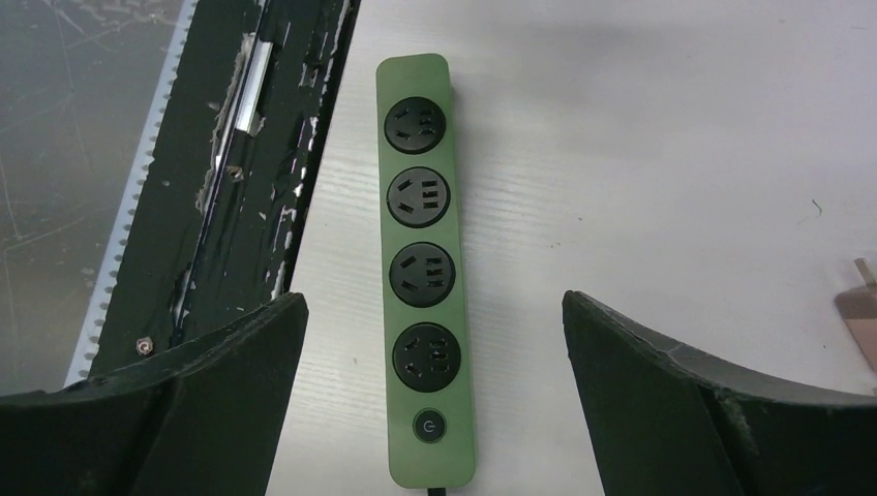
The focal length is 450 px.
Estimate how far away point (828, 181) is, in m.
0.263
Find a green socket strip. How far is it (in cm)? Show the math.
Position in the image: (430, 424)
Edges: (384, 272), (463, 269)
Size in pixels = sqrt((463 - 384)^2 + (272 - 269)^2) = 79 px
True size: about 4.4 cm
Depth = focal length * true size / size in pixels = 450 * 4.4 / 79 = 25.1 cm
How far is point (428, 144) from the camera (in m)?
0.261
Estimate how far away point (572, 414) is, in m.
0.254
